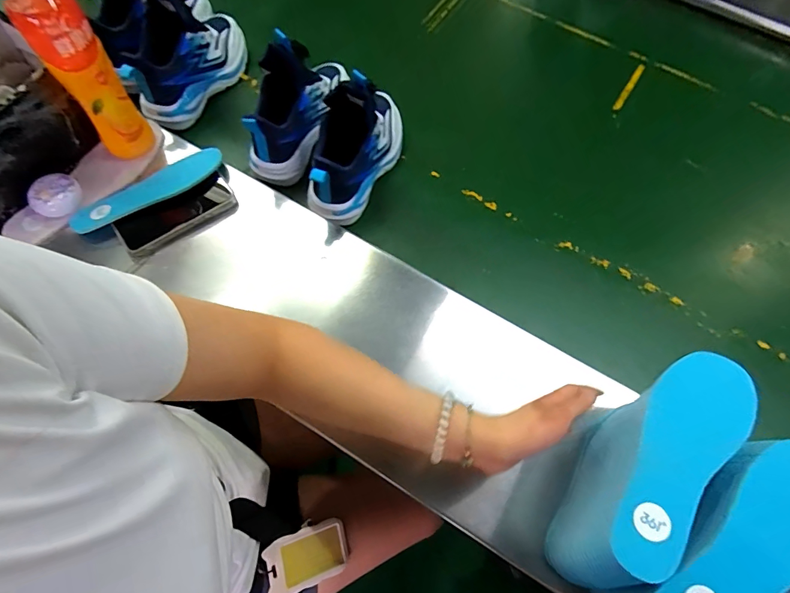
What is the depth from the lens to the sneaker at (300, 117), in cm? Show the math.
Opposite edges: (308, 51), (253, 173)
Real size across the view ≈ 18.4 cm
Apparent size = √((308 − 253)² + (173 − 51)²) = 134 px
Focal length ≈ 400 px
Distance = focal length × real size / apparent size = 400 × 18.4 / 134 = 54.9 cm
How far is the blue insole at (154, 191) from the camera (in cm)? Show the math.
Opposite edges: (73, 230), (222, 156)
Real size across the view ≈ 21.8 cm
Apparent size = √((222 − 73)² + (230 − 156)²) = 166 px
Distance = focal length × real size / apparent size = 400 × 21.8 / 166 = 52.5 cm
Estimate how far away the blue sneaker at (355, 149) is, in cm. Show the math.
Opposite edges: (373, 84), (337, 225)
Real size across the view ≈ 19.4 cm
Apparent size = √((373 − 337)² + (225 − 84)²) = 146 px
Distance = focal length × real size / apparent size = 400 × 19.4 / 146 = 53.2 cm
